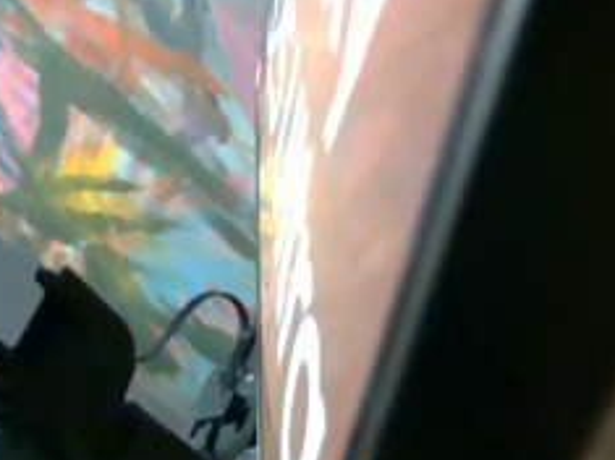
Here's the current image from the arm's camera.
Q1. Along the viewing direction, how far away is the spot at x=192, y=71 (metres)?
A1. 1.035 metres

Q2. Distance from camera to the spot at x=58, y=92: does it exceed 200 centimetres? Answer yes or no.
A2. no

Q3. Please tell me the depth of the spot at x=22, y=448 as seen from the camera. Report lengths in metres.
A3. 0.364 metres

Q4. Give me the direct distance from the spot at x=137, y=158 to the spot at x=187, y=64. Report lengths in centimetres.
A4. 21.3 centimetres

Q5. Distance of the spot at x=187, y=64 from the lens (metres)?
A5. 1.027 metres

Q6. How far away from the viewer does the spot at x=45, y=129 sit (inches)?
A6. 48.0 inches

